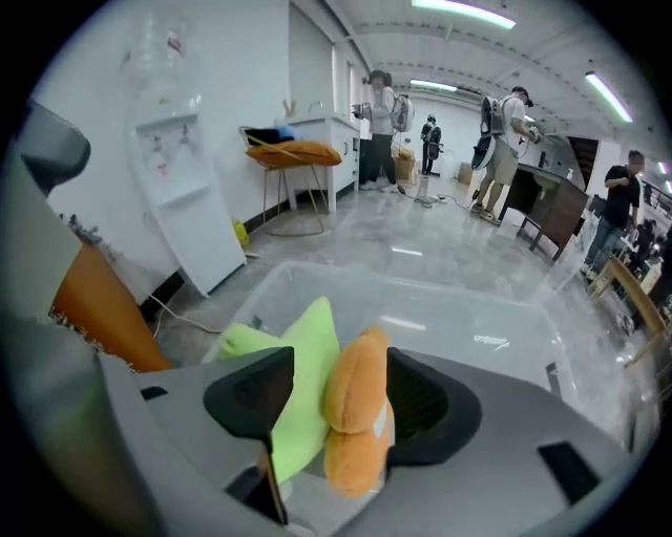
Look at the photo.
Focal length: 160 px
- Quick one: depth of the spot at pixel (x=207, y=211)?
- approx. 0.555 metres
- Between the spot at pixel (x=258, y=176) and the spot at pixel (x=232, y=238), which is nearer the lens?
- the spot at pixel (x=232, y=238)
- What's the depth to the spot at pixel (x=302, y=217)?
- approx. 1.346 metres
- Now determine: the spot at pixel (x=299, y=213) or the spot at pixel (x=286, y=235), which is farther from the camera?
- the spot at pixel (x=299, y=213)
